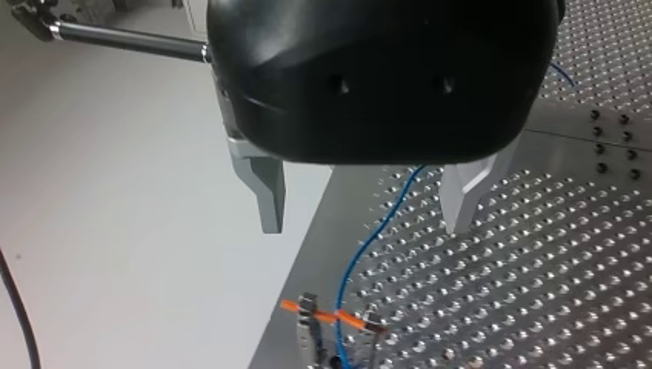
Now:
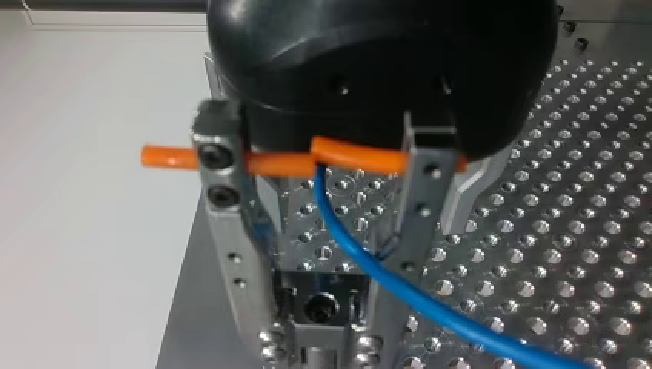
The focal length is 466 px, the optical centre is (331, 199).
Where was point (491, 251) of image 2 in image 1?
[492, 336]
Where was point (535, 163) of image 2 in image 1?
[552, 275]
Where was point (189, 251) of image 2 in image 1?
[286, 286]
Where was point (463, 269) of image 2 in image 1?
[467, 345]
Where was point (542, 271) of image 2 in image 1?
[525, 360]
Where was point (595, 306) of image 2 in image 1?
out of view
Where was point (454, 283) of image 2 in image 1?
[457, 353]
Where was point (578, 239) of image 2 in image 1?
[563, 343]
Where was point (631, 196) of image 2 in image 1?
[621, 319]
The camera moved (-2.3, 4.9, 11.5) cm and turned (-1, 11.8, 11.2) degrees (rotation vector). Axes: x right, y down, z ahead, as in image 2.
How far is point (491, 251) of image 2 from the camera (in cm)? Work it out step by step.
In image 1: (492, 336)
Lens distortion: small
Corrected for the turn = (492, 336) rotated by (1, -11.8, -11.2) degrees = (411, 297)
Disparity in x = 411 − 491 = -80 px
Pixels from centre = 411 − 331 = 80 px
Depth = (focal length × move right − pixels from centre × move ahead) ÷ disparity = (466 × (-2.3) − 80 × 11.5) ÷ (-80) = (-1071.8 − 920) ÷ (-80) = -1991.8 ÷ (-80) = 24.9 cm
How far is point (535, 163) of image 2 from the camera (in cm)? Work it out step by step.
In image 1: (552, 275)
Lens distortion: small
Corrected for the turn = (552, 275) rotated by (1, -11.8, -11.2) degrees = (452, 229)
Disparity in x = 452 − 535 = -83 px
Pixels from centre = 452 − 331 = 121 px
Depth = (focal length × move right − pixels from centre × move ahead) ÷ disparity = (466 × (-2.3) − 121 × 11.5) ÷ (-83) = (-1071.8 − 1391.5) ÷ (-83) = -2463.3 ÷ (-83) = 29.7 cm
